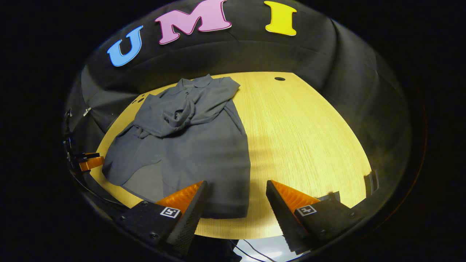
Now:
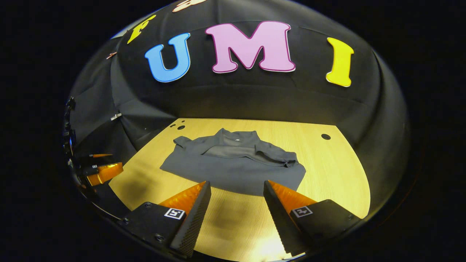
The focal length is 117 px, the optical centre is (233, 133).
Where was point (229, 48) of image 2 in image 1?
[172, 25]
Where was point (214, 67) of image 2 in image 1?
[160, 41]
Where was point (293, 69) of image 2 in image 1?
[229, 26]
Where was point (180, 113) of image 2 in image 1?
[139, 89]
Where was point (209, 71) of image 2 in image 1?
[157, 45]
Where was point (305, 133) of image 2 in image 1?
[258, 80]
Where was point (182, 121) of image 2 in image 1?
[142, 95]
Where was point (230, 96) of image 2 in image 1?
[178, 59]
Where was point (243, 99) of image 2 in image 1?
[190, 59]
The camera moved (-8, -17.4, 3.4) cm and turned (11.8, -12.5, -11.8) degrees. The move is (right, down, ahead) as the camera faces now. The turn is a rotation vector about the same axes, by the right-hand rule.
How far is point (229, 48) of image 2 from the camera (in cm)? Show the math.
Same point in image 1: (172, 25)
Lens distortion: too large to triangulate
Depth by eye ≈ 35.2 cm
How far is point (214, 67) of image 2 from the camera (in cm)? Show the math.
Same point in image 1: (160, 41)
Lens distortion: too large to triangulate
Depth by eye ≈ 43.2 cm
